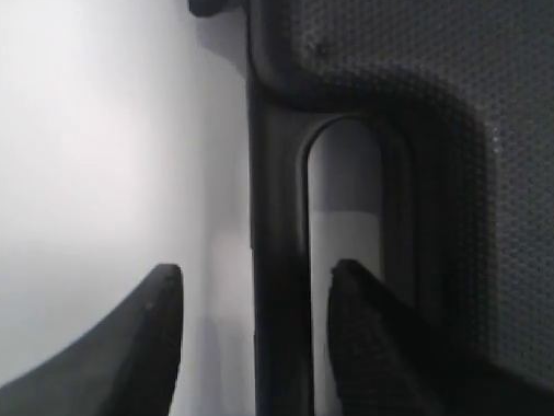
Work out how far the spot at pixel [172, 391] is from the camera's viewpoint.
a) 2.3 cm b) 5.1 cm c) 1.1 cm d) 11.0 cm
d

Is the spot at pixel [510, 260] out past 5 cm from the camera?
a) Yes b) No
a

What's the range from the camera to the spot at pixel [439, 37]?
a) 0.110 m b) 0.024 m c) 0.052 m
a

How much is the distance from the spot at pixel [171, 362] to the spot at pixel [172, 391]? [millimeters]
8 mm

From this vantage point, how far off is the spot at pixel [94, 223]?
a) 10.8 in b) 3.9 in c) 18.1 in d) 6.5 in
d

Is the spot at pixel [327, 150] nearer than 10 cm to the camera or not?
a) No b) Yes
a

